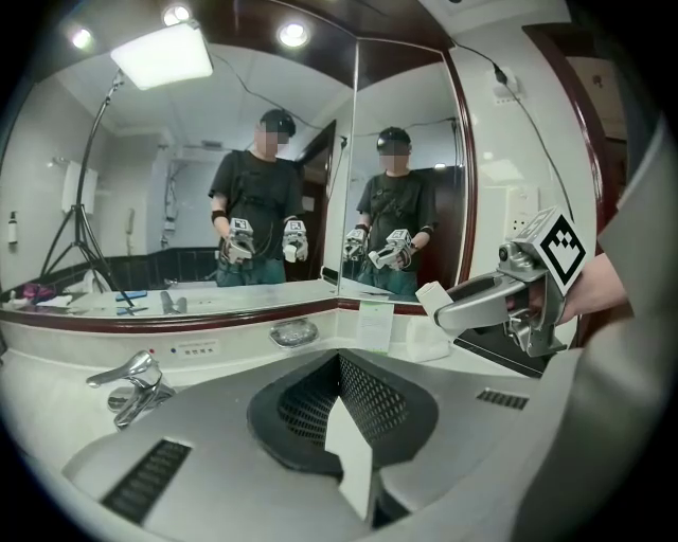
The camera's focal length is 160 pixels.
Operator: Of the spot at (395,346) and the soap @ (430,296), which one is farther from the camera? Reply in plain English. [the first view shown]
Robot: My answer is the spot at (395,346).
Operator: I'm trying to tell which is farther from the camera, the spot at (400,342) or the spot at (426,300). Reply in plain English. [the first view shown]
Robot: I'd go with the spot at (400,342).
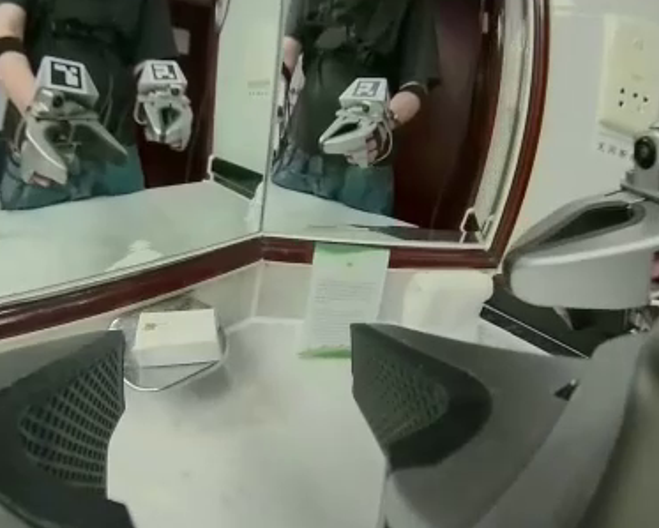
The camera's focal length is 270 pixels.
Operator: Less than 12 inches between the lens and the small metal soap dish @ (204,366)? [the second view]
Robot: Yep.
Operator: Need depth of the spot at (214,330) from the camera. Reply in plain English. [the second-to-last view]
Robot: The spot at (214,330) sits about 11.0 inches away.
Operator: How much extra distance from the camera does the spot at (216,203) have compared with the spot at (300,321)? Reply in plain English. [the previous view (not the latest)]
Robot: 11.2 inches farther.
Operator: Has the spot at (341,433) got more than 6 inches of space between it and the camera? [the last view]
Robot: Yep.
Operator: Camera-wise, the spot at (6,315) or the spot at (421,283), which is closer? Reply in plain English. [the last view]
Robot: The spot at (6,315) is the nearer one.
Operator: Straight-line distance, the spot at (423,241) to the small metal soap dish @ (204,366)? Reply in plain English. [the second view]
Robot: About 12.3 inches apart.
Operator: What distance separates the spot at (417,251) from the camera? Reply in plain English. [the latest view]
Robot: Maybe 14.9 inches.
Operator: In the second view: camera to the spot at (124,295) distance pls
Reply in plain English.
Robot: 7.8 inches.
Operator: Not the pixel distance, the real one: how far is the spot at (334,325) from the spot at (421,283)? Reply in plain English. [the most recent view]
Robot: I get 5.1 inches.
